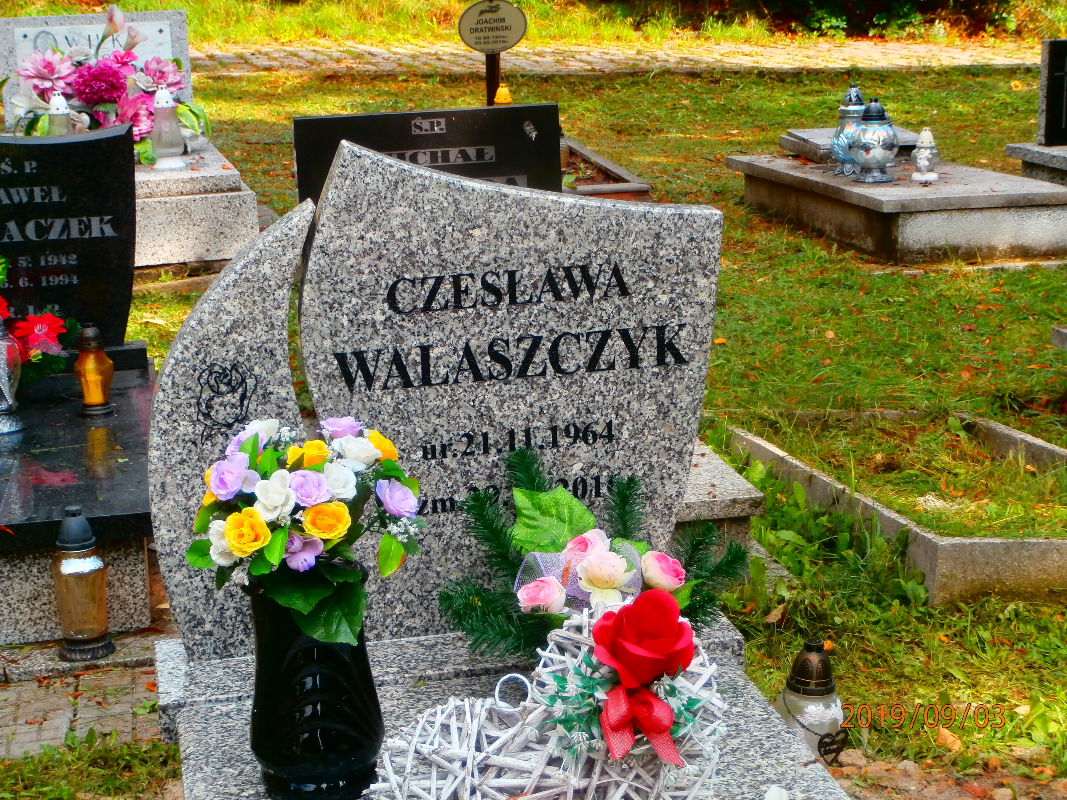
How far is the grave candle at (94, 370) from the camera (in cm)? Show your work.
Endpoints: (94, 325), (94, 416)
Real size ≈ 20.8 cm
Size in pixels = 416 - 325 = 91 px
Focal length ≈ 2090 px
Depth = focal length · real size / size in pixels = 2090 · 20.8 / 91 = 477.7 cm
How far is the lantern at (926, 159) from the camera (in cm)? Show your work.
Endpoints: (924, 127), (924, 185)
Real size ≈ 20.2 cm
Size in pixels = 185 - 127 = 58 px
Depth = focal length · real size / size in pixels = 2090 · 20.2 / 58 = 727.9 cm
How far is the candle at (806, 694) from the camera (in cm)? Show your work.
Endpoints: (804, 642), (834, 762)
Real size ≈ 18.3 cm
Size in pixels = √((834 - 804)² + (762 - 642)²) = 124 px
Depth = focal length · real size / size in pixels = 2090 · 18.3 / 124 = 308.4 cm
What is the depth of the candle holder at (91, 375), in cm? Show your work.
Endpoints: (94, 325), (93, 416)
Real size ≈ 20.7 cm
Size in pixels = √((94 - 93)² + (416 - 325)²) = 91 px
Depth = focal length · real size / size in pixels = 2090 · 20.7 / 91 = 475.4 cm
